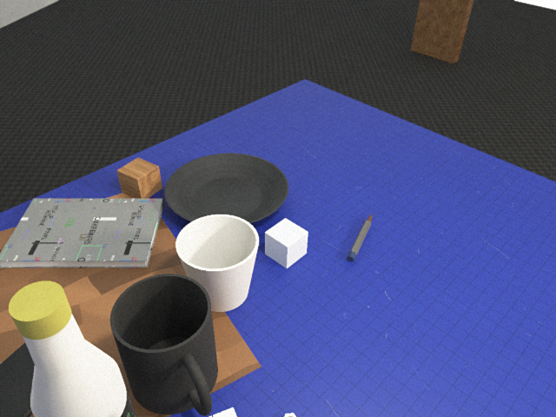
| the book at [84, 234] or the spot at pixel [8, 333] farther away | The book at [84, 234]. |
| depth at the plate at [227, 188] | 29.3in. |
| the cube at [140, 179] distance from viewpoint | 27.4in. |
